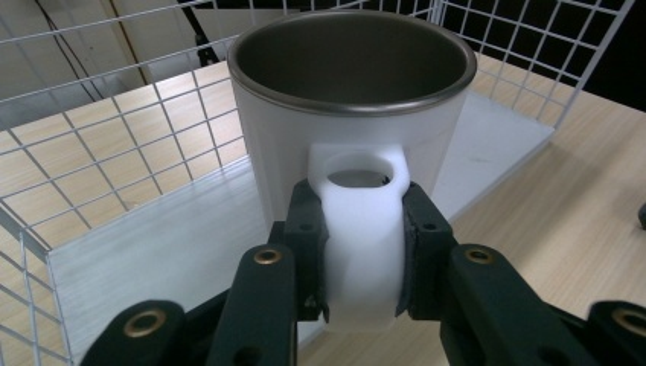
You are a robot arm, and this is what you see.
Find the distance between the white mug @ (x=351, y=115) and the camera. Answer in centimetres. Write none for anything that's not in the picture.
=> 9
